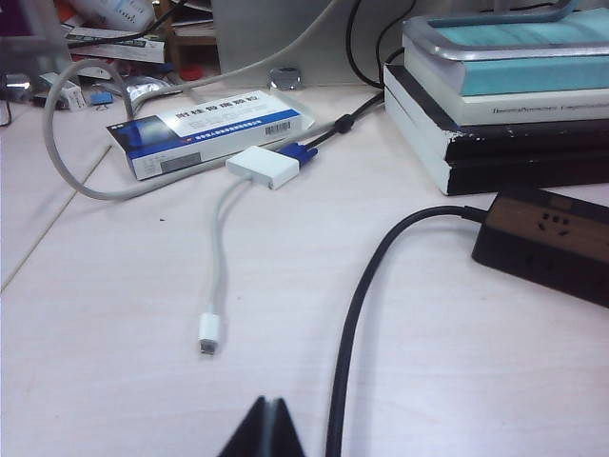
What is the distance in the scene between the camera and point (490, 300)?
0.284 metres

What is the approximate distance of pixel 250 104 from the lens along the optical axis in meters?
0.508

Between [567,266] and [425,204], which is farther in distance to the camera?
[425,204]

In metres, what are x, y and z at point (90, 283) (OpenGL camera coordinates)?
(-0.157, -0.038, -0.307)

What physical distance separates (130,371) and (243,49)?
0.476 m

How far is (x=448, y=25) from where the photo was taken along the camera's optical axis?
0.474 m

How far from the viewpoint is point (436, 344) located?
0.257 meters

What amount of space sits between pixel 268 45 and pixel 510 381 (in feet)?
1.681

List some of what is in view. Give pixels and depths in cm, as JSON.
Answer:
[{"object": "blue-white box", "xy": [211, 131], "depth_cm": 45.0}, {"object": "blue connector", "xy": [299, 152], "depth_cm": 43.0}]

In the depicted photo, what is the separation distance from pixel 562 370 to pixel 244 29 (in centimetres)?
53.4

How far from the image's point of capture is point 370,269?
300mm

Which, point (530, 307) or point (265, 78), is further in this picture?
point (265, 78)

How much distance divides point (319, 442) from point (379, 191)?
236mm

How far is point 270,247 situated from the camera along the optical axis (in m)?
0.334

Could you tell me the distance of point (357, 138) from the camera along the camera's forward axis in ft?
1.588

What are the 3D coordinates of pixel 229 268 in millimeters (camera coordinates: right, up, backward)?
(-61, -28, -316)

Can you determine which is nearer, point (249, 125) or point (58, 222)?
point (58, 222)

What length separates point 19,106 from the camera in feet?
1.918
